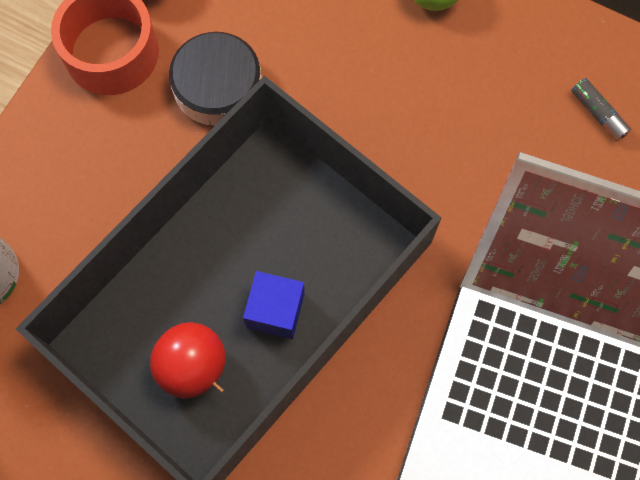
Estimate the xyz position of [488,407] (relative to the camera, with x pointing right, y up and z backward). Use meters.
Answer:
(0.144, -0.143, -0.801)

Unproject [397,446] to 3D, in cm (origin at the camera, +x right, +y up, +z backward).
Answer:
(6.6, -17.7, -80.3)

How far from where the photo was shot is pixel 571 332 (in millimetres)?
819

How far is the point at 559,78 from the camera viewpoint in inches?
35.62

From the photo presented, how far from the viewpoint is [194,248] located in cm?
85.1

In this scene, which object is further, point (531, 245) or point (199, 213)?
point (199, 213)

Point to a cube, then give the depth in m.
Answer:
(274, 305), 0.792 m

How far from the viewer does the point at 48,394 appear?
81.5 cm

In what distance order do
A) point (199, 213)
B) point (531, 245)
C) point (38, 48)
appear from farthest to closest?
point (38, 48) → point (199, 213) → point (531, 245)

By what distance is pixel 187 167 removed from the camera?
2.649ft

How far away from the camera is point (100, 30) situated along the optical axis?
919 millimetres

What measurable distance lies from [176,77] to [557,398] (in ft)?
1.462

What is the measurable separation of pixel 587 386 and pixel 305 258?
270mm

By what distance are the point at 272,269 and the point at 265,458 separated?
0.166 metres

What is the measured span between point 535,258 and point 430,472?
199 mm

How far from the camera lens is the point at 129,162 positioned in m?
0.879

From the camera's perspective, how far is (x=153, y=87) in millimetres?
901

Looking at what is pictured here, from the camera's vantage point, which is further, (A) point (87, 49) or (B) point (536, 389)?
(A) point (87, 49)
